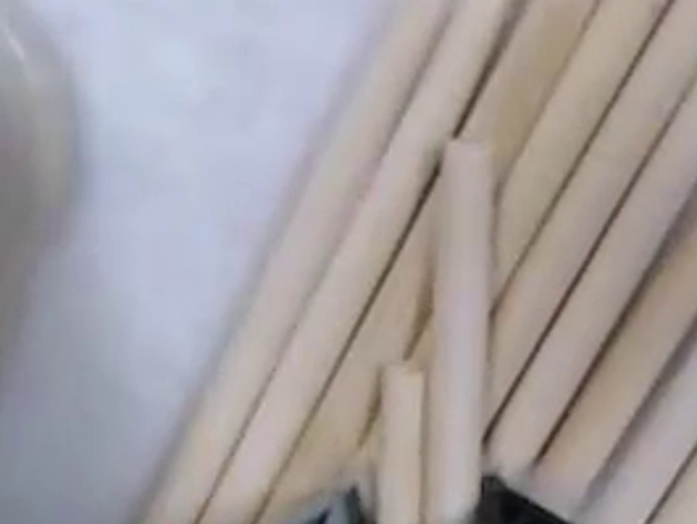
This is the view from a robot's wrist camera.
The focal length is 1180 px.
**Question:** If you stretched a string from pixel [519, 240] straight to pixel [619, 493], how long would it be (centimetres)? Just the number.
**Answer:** 3.0

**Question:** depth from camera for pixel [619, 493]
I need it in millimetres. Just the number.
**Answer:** 126

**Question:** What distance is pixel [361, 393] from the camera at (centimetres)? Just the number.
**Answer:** 12.7

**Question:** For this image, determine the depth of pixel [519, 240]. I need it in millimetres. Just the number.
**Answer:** 120

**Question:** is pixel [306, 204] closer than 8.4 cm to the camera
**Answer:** no

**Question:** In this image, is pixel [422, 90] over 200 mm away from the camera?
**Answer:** no

